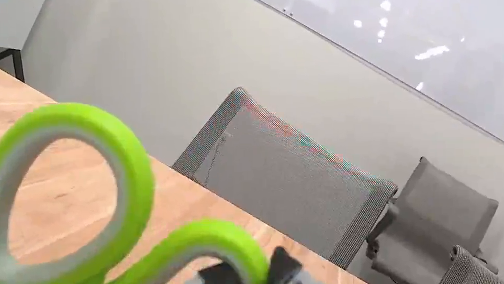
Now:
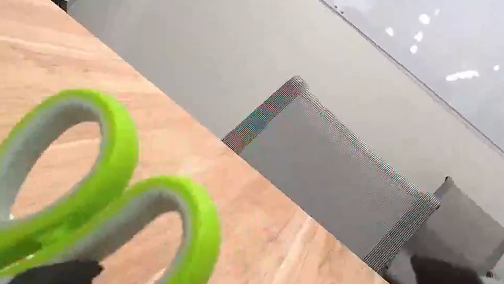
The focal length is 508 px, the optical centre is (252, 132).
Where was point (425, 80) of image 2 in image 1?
[383, 66]
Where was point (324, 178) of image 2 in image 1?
[281, 182]
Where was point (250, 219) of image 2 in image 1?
hidden
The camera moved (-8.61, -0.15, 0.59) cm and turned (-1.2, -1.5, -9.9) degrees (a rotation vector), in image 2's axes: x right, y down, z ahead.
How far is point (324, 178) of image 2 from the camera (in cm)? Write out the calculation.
Match in image 1: (281, 182)
Lens distortion: small
Corrected for the turn = (281, 182) rotated by (1.2, 1.5, 9.9) degrees = (286, 177)
Parallax in x = 286 - 324 = -38 px
Pixels from centre = 286 - 252 = 34 px
Depth = (focal length * move right - pixels from centre * move ahead) / parallax = (508 * (-8.61) - 34 * 0.59) / (-38) = (-4373.88 - 20.06) / (-38) = -4393.94 / (-38) = 115.6 cm
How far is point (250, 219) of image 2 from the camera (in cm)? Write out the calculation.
Match in image 1: hidden, so can't triangulate
Depth ~ 71.9 cm
